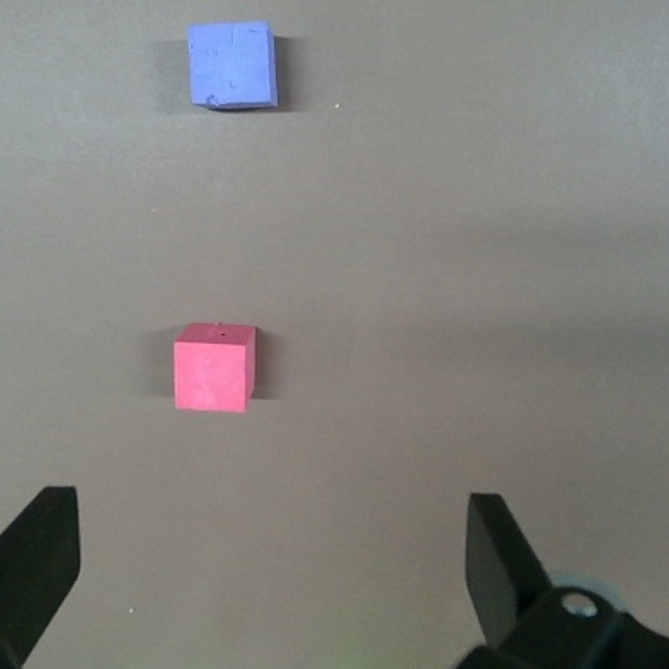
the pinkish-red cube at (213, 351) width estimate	6.6 cm
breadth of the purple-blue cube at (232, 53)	6.4 cm
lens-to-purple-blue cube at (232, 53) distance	49.8 cm
